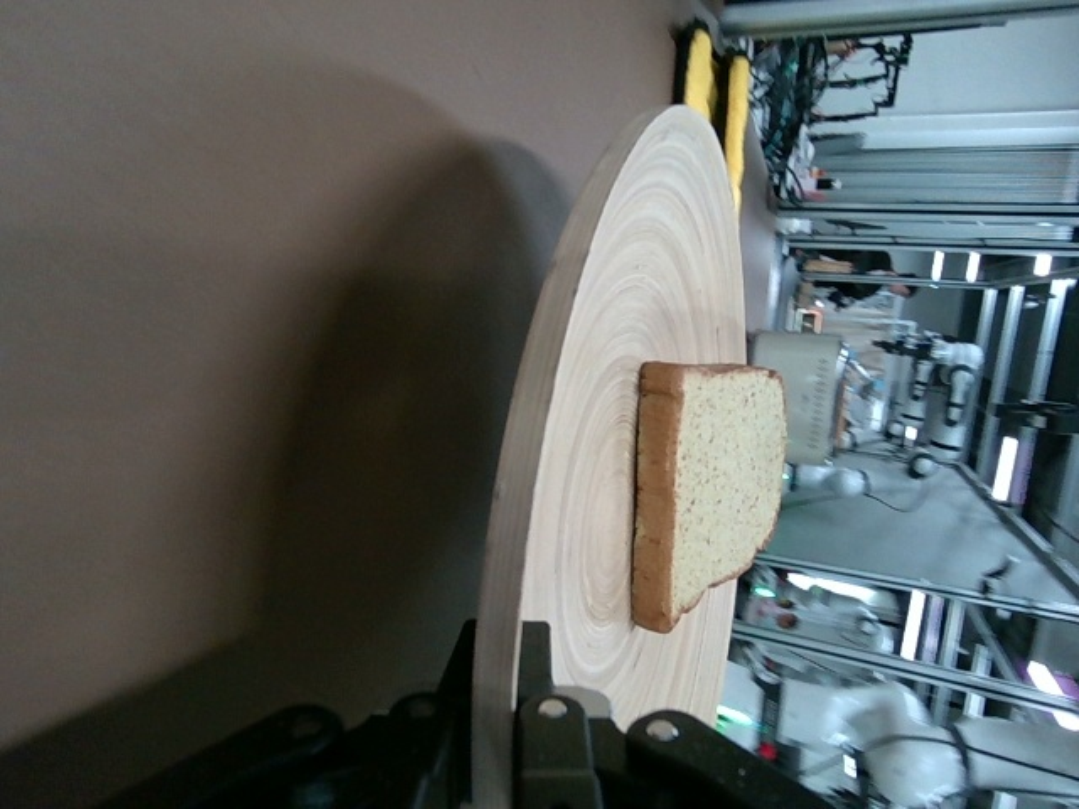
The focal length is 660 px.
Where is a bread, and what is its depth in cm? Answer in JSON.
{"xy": [710, 420], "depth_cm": 29.8}
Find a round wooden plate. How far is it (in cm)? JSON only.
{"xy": [643, 285], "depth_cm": 25.8}
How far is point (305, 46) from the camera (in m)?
0.14
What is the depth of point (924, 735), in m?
1.06
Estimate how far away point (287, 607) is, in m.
0.15
